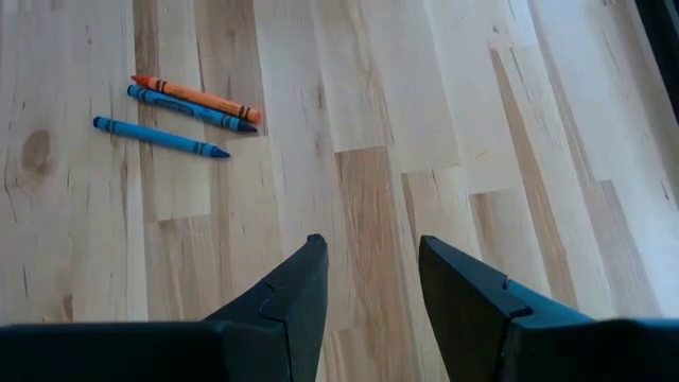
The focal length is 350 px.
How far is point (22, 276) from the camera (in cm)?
21.2
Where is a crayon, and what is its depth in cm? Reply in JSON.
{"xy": [123, 128], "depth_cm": 23.0}
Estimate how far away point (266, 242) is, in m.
0.23
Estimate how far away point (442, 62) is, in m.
0.27
